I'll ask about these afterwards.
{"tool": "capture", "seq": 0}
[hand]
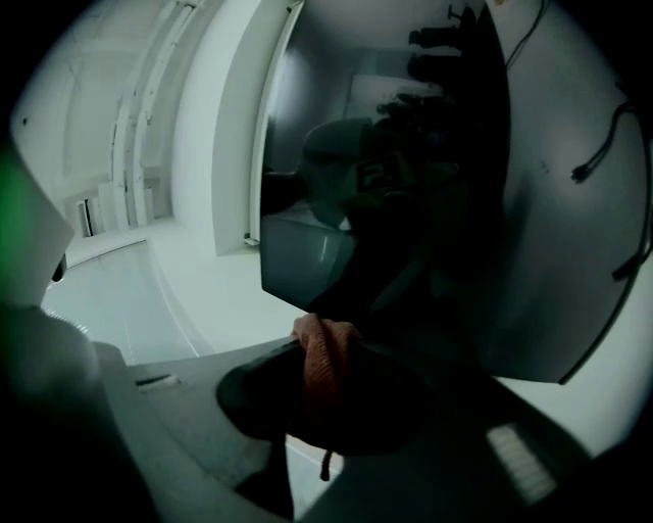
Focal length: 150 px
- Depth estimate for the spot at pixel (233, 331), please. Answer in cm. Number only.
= 30.6
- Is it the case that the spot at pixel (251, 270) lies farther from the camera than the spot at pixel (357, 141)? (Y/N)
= Y
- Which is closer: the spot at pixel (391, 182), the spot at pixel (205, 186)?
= spot at pixel (391, 182)
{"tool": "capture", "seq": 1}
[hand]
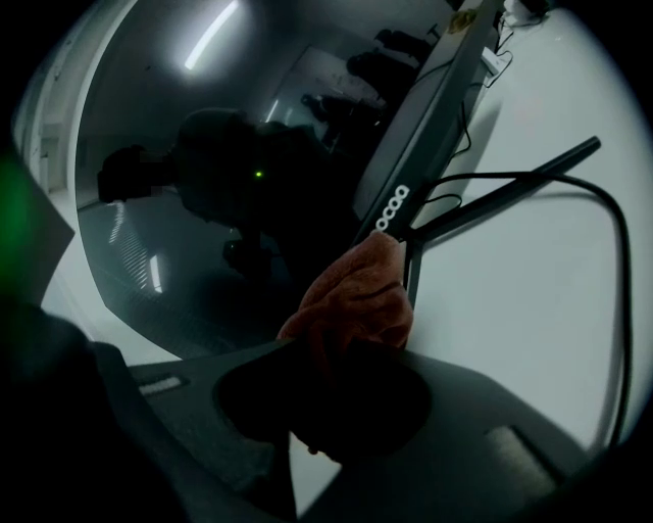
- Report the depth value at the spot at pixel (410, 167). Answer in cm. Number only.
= 7.4
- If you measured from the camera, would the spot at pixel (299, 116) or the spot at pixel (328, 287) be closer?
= spot at pixel (299, 116)
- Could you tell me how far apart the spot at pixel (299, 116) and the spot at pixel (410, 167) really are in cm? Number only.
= 6.6
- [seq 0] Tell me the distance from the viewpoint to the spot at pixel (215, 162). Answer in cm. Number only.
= 44.5
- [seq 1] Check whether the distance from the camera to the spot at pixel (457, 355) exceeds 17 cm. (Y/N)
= N
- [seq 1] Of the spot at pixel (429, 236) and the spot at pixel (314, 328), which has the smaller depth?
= spot at pixel (314, 328)
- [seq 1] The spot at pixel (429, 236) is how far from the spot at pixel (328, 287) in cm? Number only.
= 13.1
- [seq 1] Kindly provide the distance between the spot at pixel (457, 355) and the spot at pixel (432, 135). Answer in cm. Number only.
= 15.9
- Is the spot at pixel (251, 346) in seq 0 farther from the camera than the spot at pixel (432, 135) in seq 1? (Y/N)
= Y
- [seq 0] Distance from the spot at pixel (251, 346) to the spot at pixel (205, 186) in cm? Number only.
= 62.3
